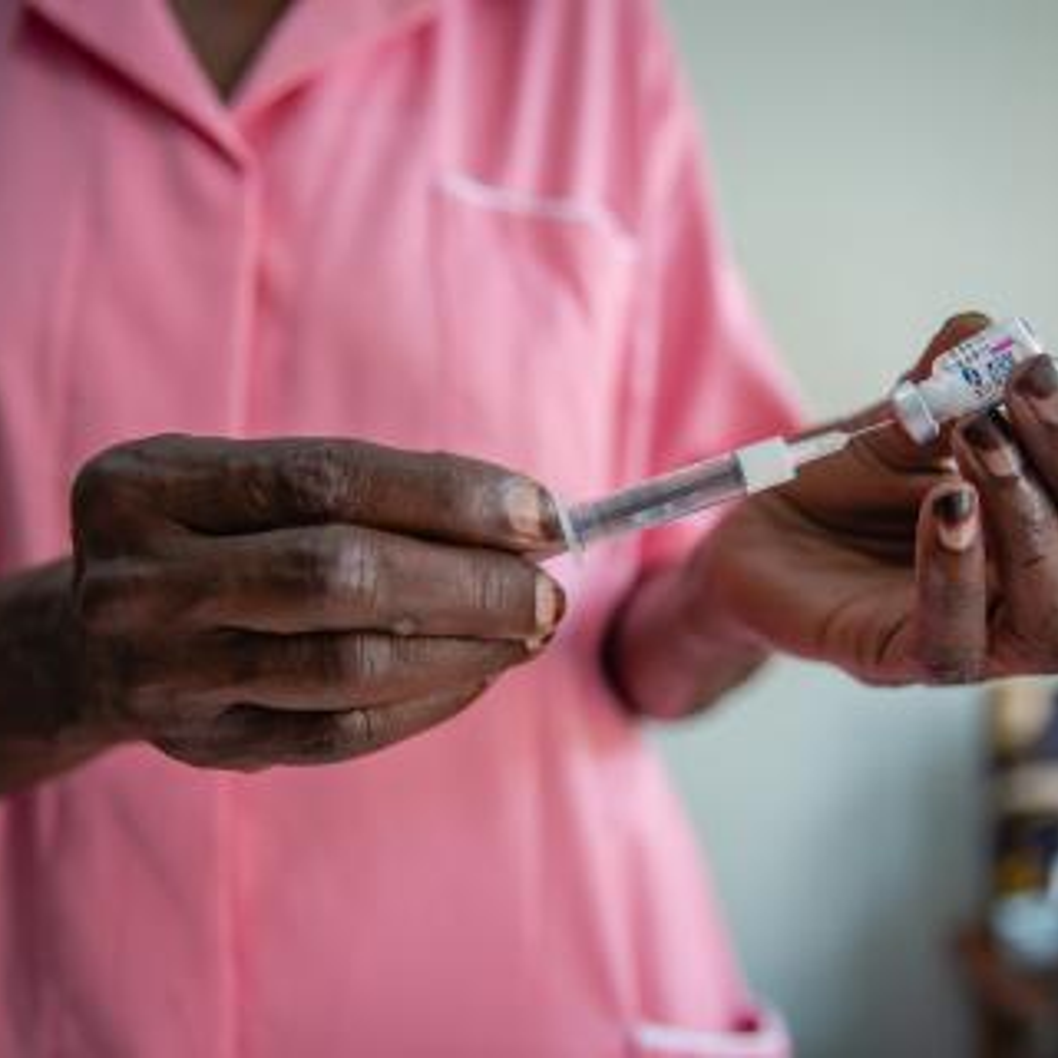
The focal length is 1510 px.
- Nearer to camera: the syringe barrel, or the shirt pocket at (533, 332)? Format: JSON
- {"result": "syringe barrel"}
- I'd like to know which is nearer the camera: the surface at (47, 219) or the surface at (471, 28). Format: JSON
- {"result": "surface at (47, 219)"}
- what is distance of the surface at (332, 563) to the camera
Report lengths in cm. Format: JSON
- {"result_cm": 28.7}
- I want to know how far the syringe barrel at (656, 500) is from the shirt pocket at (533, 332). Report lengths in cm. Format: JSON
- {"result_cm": 9.2}
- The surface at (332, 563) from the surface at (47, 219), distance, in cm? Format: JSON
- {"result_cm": 15.2}
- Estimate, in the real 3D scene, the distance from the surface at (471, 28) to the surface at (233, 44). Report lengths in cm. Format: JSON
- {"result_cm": 7.3}
